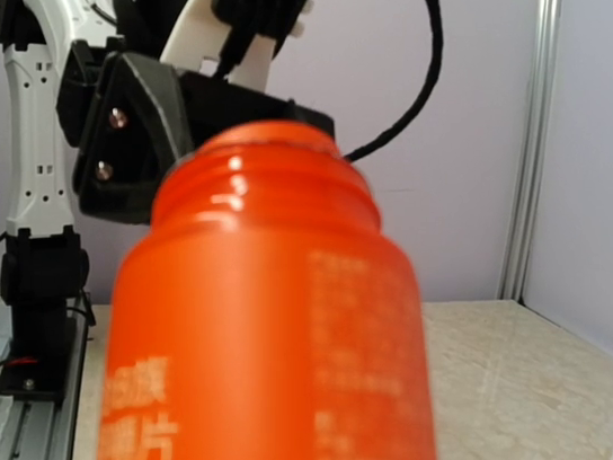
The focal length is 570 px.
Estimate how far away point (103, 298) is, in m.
0.861
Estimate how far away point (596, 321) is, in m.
0.808
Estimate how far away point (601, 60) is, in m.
0.805
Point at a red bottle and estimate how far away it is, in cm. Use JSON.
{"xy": [266, 354], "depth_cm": 6.6}
